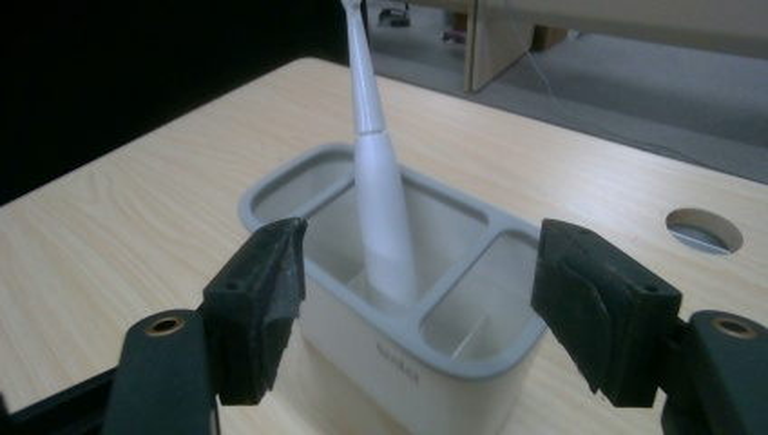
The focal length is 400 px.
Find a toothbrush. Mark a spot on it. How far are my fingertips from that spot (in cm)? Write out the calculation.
Where the fingertips would meet: pixel (414, 240), depth ≈ 11.2 cm
Toothbrush: pixel (381, 207), depth ≈ 18.6 cm
Ahead = object depth − fingertip depth = 18.6 − 11.2 = 7.4 cm
Right of the fingertips ≈ -1.0 cm
Down from the fingertips ≈ -1.1 cm
Straight-line distance = √(ahead² + right² + down²) = √(7.4² + (-1.0)² + (-1.1)²) = 7.5 cm
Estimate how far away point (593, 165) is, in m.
0.36
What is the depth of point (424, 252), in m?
0.21
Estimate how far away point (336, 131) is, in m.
0.44
